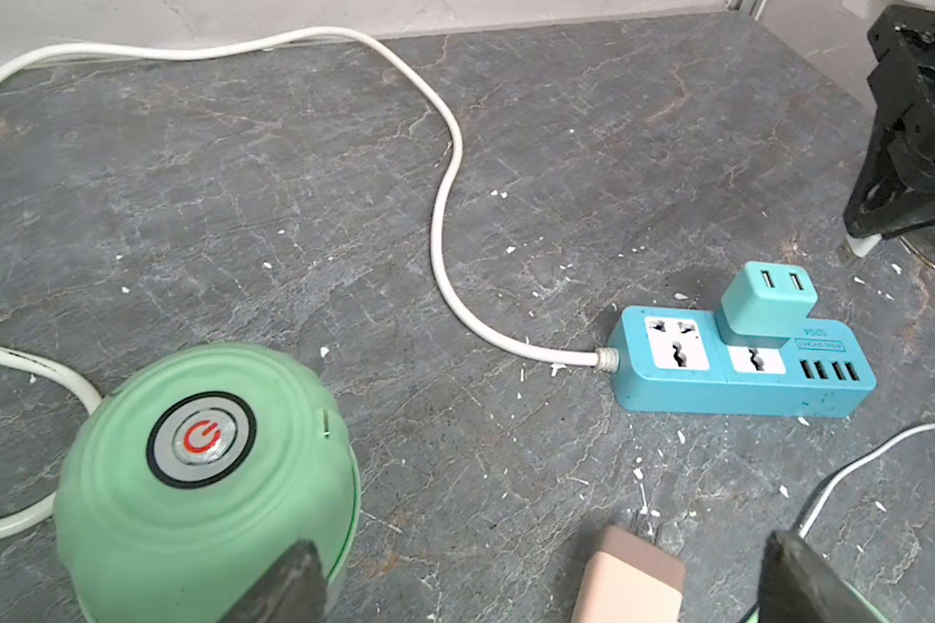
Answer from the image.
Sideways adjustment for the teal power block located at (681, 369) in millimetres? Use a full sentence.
Compared with the fingertips, the teal power block located at (681, 369) sits off to the side by 79 mm to the right.
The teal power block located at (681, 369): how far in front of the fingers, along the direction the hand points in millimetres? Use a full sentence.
Looking down the gripper's axis, the fingertips are behind the teal power block located at (681, 369) by 215 mm.
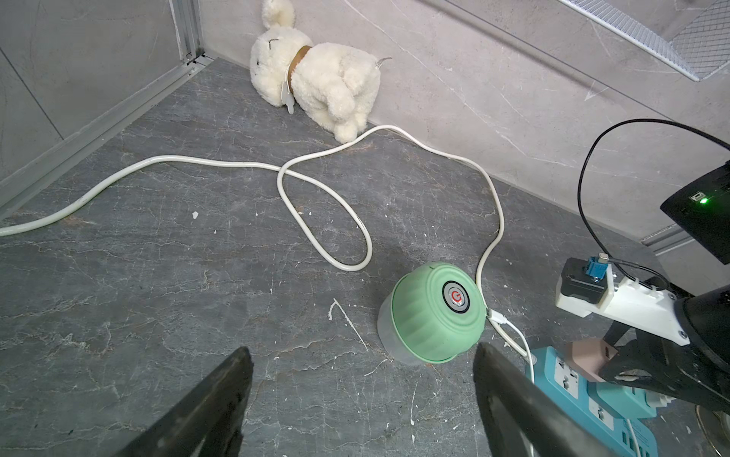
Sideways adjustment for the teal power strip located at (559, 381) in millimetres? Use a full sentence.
Compared with the fingertips, the teal power strip located at (559, 381) sits off to the side by 246 mm to the right.
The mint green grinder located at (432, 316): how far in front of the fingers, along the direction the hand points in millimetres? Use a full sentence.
Looking down the gripper's axis, the fingertips are behind the mint green grinder located at (432, 316) by 104 mm.
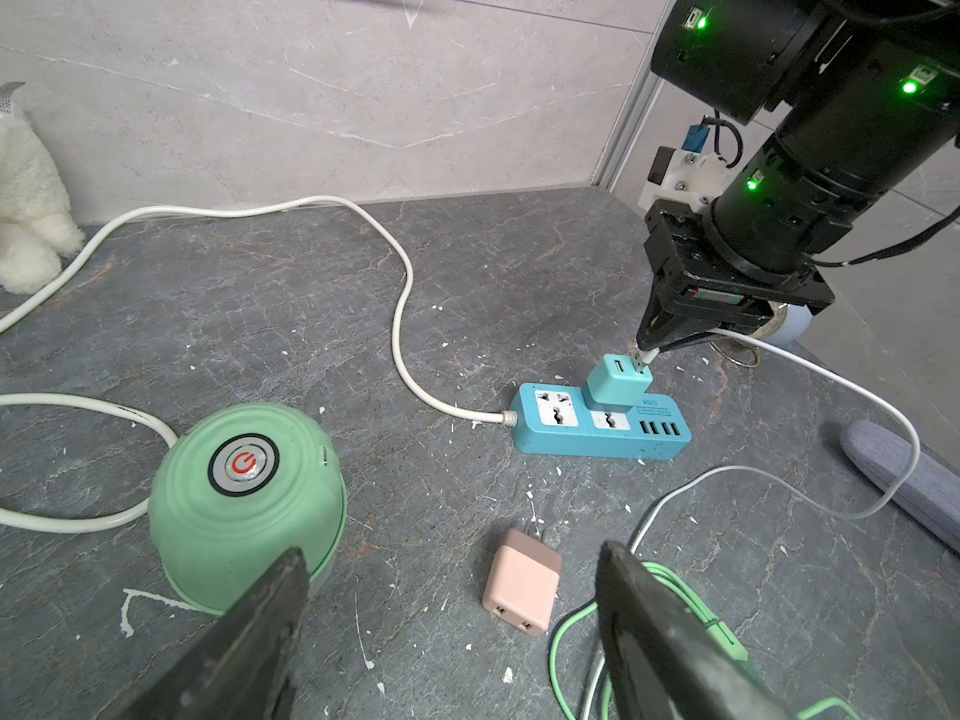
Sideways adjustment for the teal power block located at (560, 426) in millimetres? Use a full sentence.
Compared with the fingertips, the teal power block located at (560, 426) sits off to the side by 91 mm to the right.
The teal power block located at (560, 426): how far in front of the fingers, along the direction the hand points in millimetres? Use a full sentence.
Looking down the gripper's axis, the fingertips are behind the teal power block located at (560, 426) by 213 mm.
